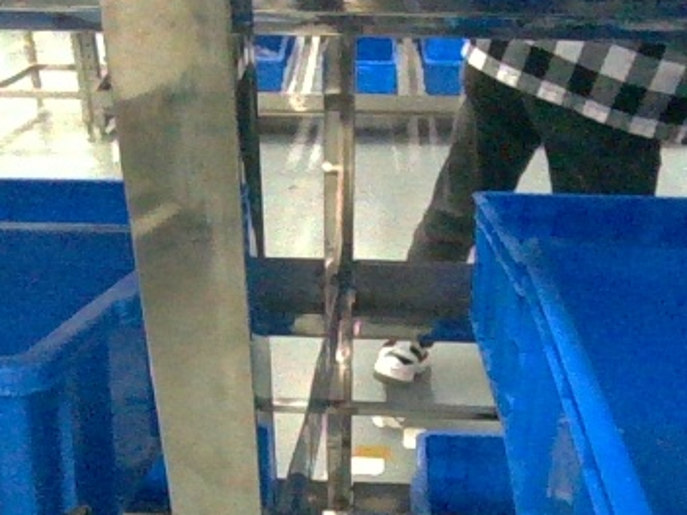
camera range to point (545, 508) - 0.45 metres
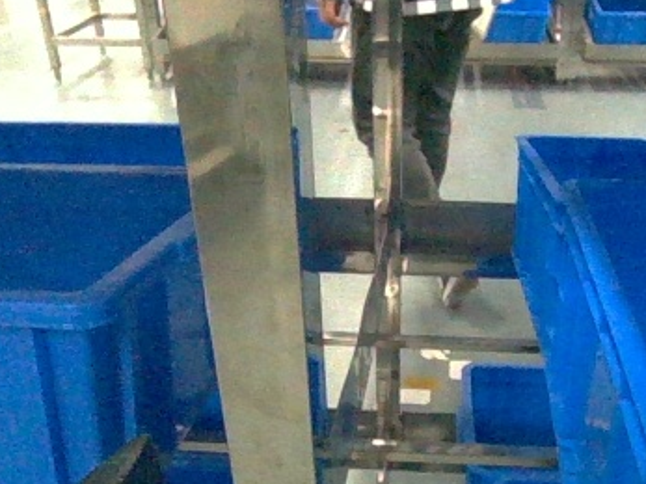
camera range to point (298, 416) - 0.31 metres
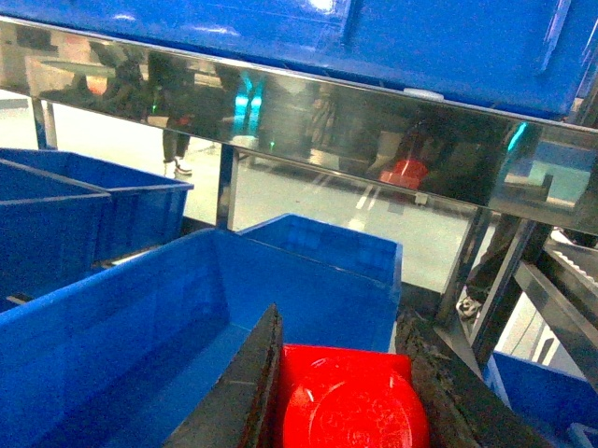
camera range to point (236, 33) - 0.23 metres
